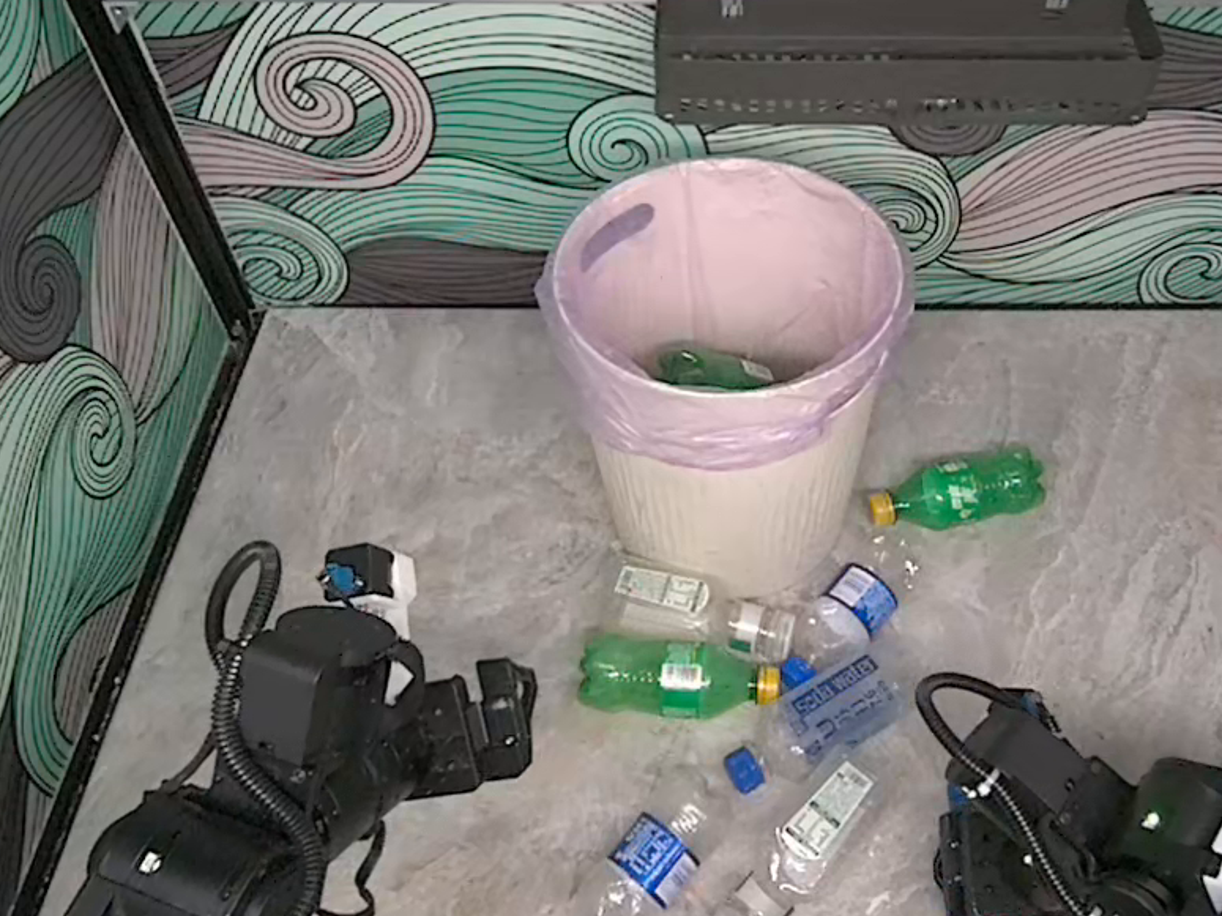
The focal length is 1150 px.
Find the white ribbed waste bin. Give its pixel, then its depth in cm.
(763, 524), 91.5 cm
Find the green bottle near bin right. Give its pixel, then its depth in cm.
(1003, 483), 103.3 cm
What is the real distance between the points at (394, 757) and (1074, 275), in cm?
90.1
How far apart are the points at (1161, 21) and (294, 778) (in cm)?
92.1
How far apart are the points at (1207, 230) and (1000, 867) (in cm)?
74.4
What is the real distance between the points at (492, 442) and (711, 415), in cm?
40.4
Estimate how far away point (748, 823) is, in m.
0.877
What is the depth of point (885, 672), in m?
0.911
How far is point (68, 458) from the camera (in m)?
0.971
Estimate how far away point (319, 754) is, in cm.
53.6
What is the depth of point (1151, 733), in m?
0.928
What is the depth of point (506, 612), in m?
1.004
